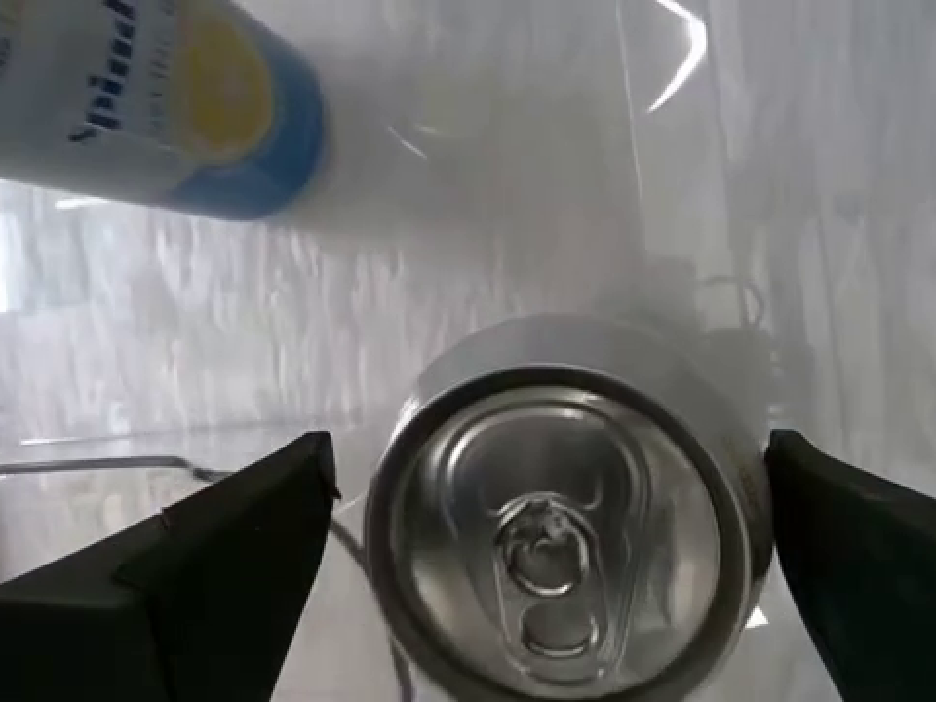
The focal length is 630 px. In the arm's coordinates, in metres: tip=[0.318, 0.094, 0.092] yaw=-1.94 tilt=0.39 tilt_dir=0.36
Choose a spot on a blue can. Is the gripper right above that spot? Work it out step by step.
Blue can: pixel (552, 511)
Where the gripper would land: (552, 467)
Error right in the image ≈ 0.003 m
Error up in the image ≈ -0.003 m
Image right, in the arm's axes = (cos(yaw), sin(yaw)) = (cos(-1.94), sin(-1.94)) = (-0.361, -0.933)
Image up, in the arm's axes = (-sin(yaw), cos(yaw)) = (0.933, -0.361)
Move = error right × image right + error up × image up = 0.003 × (-0.361, -0.933) + (-0.003) × (0.933, -0.361) = (-0.004, -0.002) m
Goal = tip + move = (0.318, 0.094) + (-0.004, -0.002) = (0.314, 0.092) m
Distance to move = √((-0.004)² + (-0.002)²) = 0.004 m
Lined up (within 0.02 m)? 0.004 < 0.02, so yes
